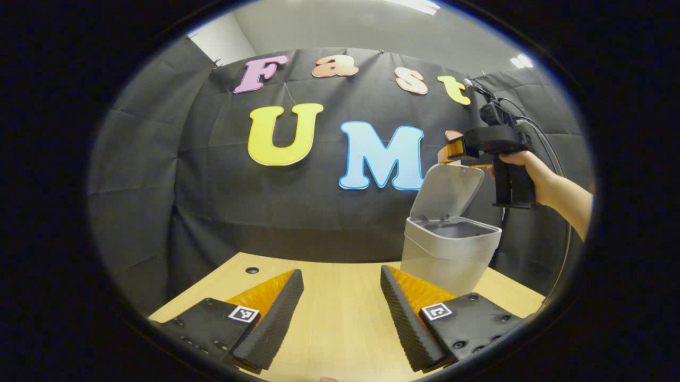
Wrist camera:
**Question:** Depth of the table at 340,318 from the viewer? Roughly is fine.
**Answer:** Around 35 cm.

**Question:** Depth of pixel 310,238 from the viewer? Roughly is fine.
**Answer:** Around 72 cm.

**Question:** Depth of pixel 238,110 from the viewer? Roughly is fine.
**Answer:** Around 64 cm.

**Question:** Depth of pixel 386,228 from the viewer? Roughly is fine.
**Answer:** Around 75 cm.

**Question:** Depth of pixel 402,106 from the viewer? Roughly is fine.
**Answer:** Around 73 cm.

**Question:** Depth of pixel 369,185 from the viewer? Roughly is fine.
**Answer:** Around 73 cm.

